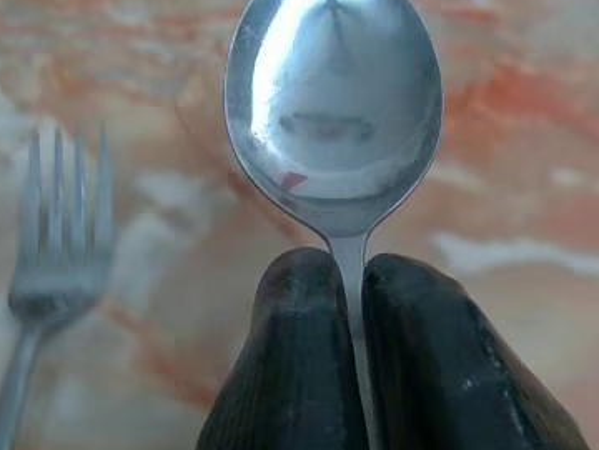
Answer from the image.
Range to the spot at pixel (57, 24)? 21.7 cm, roughly.
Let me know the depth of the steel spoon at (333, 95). 12.6 cm.
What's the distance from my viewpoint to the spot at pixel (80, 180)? Depth: 15.7 cm.
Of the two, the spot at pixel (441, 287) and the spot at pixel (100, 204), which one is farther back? The spot at pixel (100, 204) lies farther out.
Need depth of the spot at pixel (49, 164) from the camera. The camera is 16.3 cm from the spot at pixel (49, 164).
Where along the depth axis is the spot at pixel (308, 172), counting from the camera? That's 12.5 cm.
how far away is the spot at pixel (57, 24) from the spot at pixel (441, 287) Around 18.0 cm.
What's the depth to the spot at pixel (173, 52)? The camera is 19.7 cm from the spot at pixel (173, 52).
